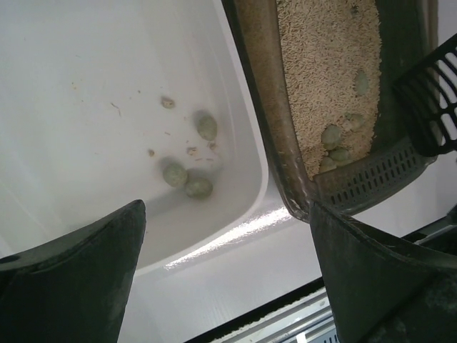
Horizontally in the image, is the white tray @ <89, 66> on the left or the right of the litter box @ <353, 187>?
Answer: Left.
With respect to the picture, does the litter box @ <353, 187> head down or up to reach the white tray @ <89, 66>?
Answer: Up.
